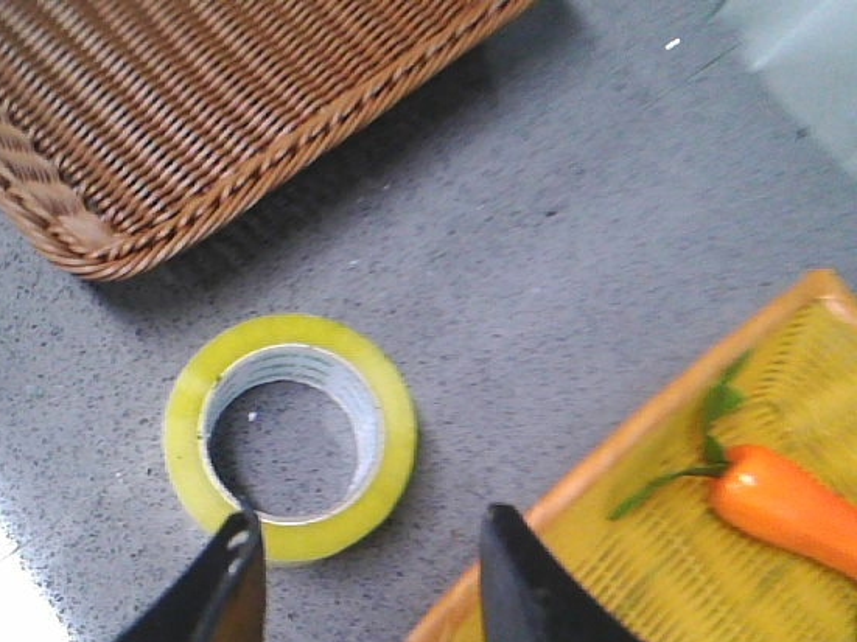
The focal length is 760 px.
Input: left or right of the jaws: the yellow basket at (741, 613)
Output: right
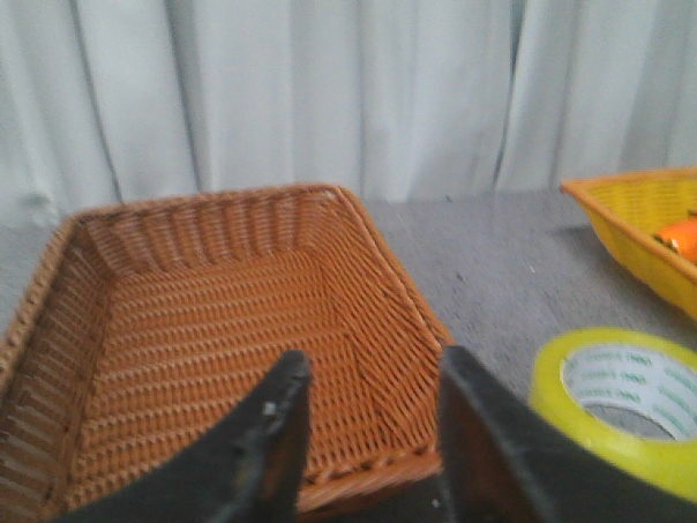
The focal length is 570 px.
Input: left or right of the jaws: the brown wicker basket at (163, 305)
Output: left
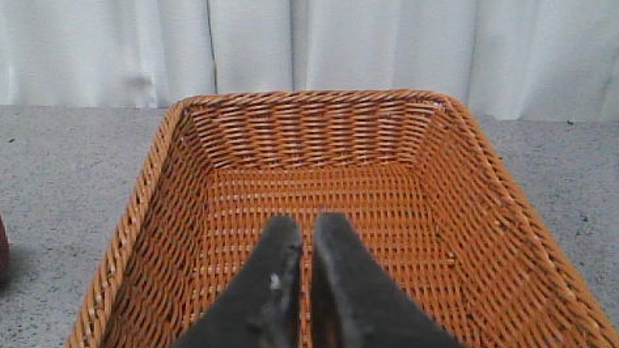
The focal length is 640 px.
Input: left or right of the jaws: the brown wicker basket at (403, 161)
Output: right
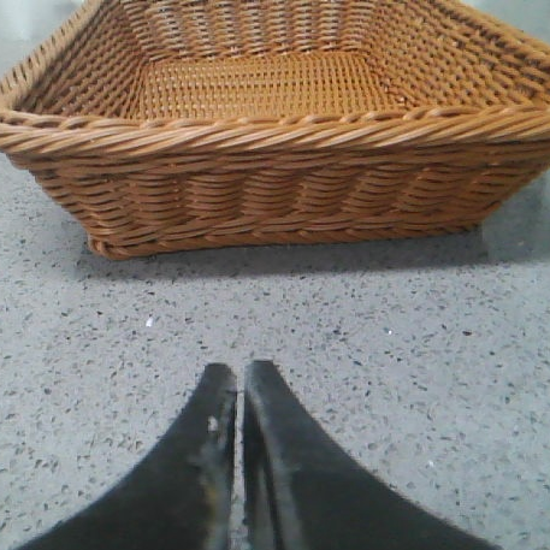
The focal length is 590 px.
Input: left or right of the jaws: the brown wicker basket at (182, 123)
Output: left
